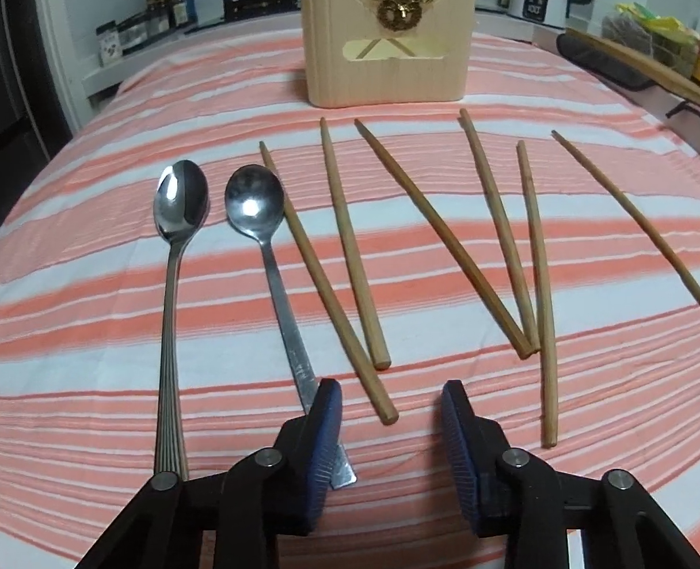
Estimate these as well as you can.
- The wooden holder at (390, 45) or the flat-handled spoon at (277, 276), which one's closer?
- the flat-handled spoon
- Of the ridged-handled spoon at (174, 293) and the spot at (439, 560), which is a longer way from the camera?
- the ridged-handled spoon at (174, 293)
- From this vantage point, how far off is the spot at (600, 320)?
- about 0.141 meters
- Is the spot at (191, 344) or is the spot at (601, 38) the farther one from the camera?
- the spot at (601, 38)
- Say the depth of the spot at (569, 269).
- about 0.164 meters
